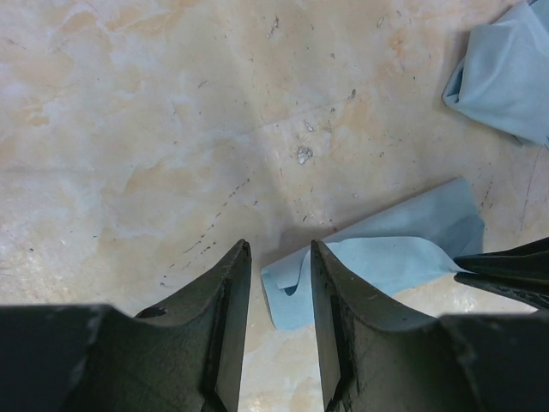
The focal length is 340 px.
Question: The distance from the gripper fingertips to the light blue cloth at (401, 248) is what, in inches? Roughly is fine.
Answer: 3

